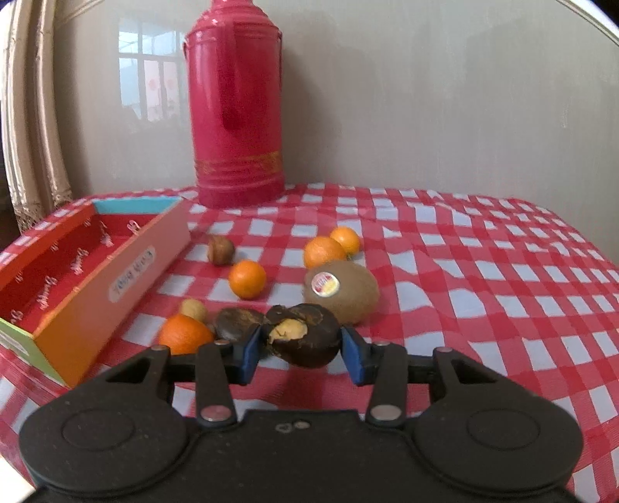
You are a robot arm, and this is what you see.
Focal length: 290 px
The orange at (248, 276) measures 1.2 inches across.
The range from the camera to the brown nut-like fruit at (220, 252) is 10.8 inches.
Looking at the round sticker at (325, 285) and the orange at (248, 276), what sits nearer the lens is the round sticker.
